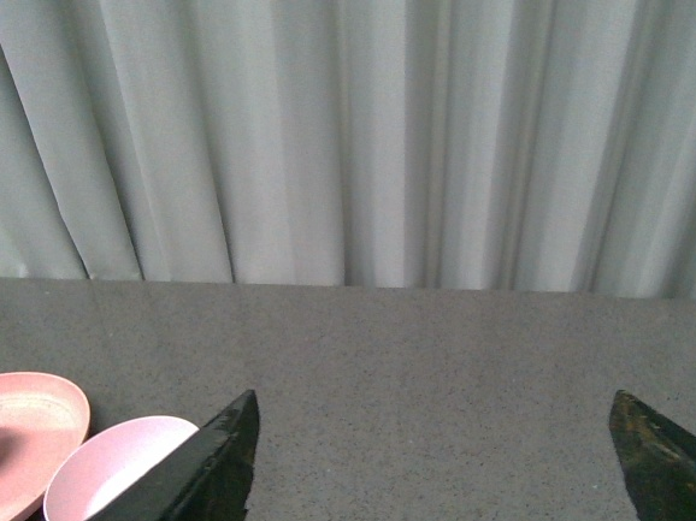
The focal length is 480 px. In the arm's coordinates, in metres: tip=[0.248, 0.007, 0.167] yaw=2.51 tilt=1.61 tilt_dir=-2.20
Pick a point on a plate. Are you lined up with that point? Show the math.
Plate: pixel (105, 466)
Going straight down, the gripper lands: below the picture
Offset right in the picture ≈ -0.263 m
Offset up in the picture ≈ 0.221 m
Picture right, in the arm's axes = (cos(yaw), sin(yaw)) = (cos(2.51), sin(2.51)) = (-0.807, 0.590)
Picture up, in the arm's axes = (-sin(yaw), cos(yaw)) = (-0.590, -0.807)
Move = offset right × picture right + offset up × picture up = -0.263 × (-0.807, 0.590) + 0.221 × (-0.590, -0.807) = (0.082, -0.334) m
Target = tip + move = (0.248, 0.007) + (0.082, -0.334) = (0.330, -0.327) m
Distance to move = √(0.082² + (-0.334)²) = 0.344 m
Lined up (within 0.02 m)? 0.344 ≥ 0.02, so no
